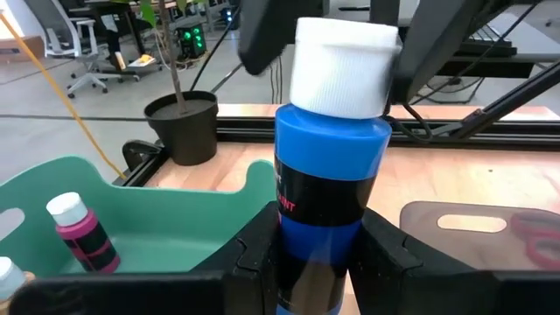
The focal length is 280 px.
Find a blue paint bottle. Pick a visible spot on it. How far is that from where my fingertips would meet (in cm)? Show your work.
Where the fingertips would meet: at (308, 210), depth ≈ 11.0 cm
Blue paint bottle: at (333, 132), depth ≈ 6.9 cm
Forward = object depth − fingertip depth = 6.9 − 11.0 = -4.1 cm
Right of the fingertips ≈ 0.2 cm
Down from the fingertips ≈ -2.6 cm
Straight-line distance = √(forward² + right² + down²) = √((-4.1)² + 0.2² + (-2.6)²) = 4.9 cm
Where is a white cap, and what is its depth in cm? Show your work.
Location: (346, 49)
Edge pixels: (339, 116), (350, 21)
Size in pixels = √((350 − 339)² + (116 − 21)²) = 96 px
Actual size ≈ 2.2 cm
Distance = focal length × actual size ÷ size in pixels = 280 × 2.2 ÷ 96 = 6.4 cm
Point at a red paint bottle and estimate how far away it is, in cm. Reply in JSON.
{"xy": [80, 231], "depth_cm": 27.9}
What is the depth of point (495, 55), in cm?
63.7
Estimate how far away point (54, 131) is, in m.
2.609
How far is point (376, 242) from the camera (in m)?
0.072
